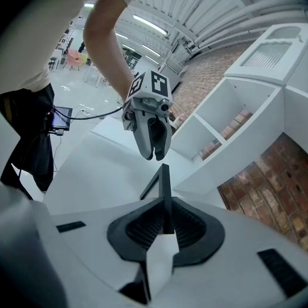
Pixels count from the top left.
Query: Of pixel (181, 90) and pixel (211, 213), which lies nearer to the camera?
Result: pixel (211, 213)
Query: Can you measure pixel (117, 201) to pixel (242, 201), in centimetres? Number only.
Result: 54.0
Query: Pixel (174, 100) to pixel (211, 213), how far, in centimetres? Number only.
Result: 209.2
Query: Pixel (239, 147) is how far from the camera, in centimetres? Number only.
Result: 20.1
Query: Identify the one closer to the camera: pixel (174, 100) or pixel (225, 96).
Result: pixel (225, 96)
